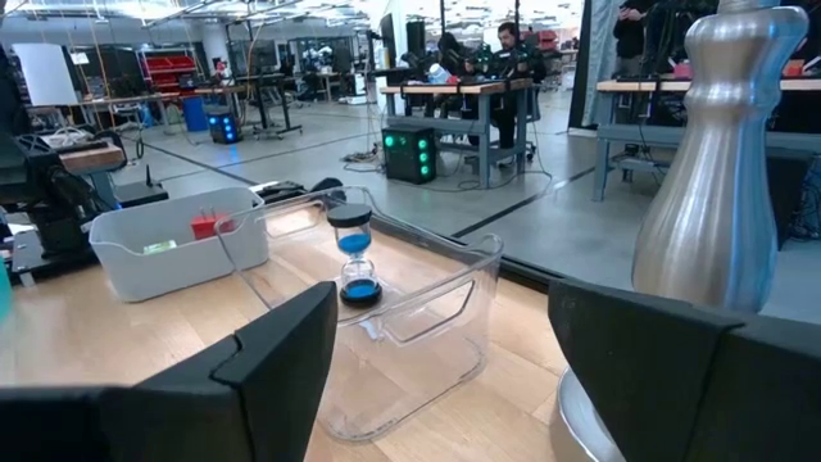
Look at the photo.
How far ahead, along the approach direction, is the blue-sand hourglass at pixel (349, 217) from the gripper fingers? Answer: 0.287 m
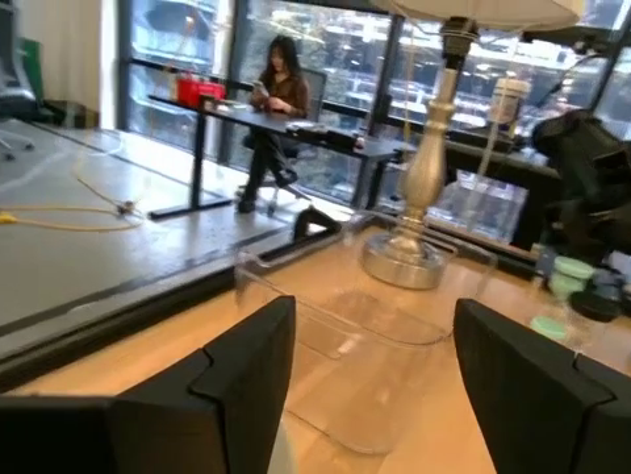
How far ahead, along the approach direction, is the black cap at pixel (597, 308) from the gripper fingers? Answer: 0.256 m
